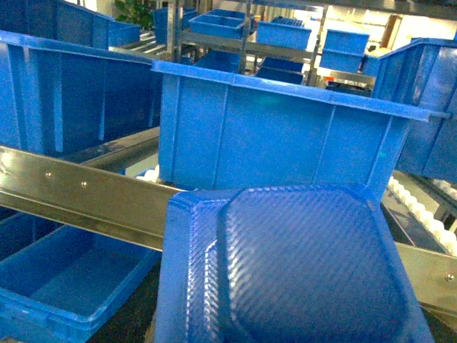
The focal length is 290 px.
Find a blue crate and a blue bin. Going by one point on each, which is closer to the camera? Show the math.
Blue crate: pixel (330, 137), depth: about 36.8 cm
Blue bin: pixel (418, 73), depth: about 69.8 cm
Depths: 36.8 < 69.8
Answer: blue crate
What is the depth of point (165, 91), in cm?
39.4
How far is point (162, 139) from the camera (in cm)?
41.9
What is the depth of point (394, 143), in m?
0.354
